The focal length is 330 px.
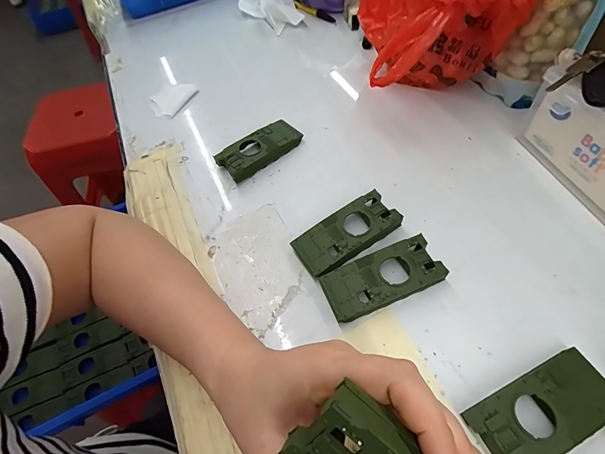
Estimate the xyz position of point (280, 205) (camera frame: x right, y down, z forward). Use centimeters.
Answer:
(-2.5, -2.4, 37.5)

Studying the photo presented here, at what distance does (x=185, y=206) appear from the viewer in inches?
15.01

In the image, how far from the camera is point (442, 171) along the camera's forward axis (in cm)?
38.2

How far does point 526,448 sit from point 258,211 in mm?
296

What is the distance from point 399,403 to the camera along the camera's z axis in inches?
5.41

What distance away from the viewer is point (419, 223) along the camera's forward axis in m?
0.344

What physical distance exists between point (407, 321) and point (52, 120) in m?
0.990

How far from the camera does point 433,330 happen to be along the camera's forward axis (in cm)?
28.6

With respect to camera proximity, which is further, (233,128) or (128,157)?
(233,128)

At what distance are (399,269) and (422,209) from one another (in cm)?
7.8

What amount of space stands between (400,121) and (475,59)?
4.09 inches

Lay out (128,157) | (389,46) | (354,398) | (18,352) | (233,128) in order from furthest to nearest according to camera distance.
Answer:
(233,128), (128,157), (389,46), (18,352), (354,398)

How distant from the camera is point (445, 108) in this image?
0.443 m

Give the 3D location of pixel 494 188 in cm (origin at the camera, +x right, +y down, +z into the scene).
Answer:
(20.8, -4.2, 36.5)

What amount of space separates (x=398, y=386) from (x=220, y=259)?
0.242 meters

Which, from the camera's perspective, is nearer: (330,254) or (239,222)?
(330,254)

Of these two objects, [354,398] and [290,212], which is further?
[290,212]

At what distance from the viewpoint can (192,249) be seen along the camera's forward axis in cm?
34.7

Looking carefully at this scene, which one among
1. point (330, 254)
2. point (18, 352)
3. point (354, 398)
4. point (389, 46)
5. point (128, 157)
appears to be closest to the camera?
point (354, 398)

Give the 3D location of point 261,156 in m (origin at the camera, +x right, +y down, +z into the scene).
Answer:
(-0.048, -0.084, 0.395)

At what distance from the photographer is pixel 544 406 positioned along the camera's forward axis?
23.5 centimetres

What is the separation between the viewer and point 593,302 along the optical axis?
0.938 ft

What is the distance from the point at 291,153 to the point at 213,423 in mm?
297
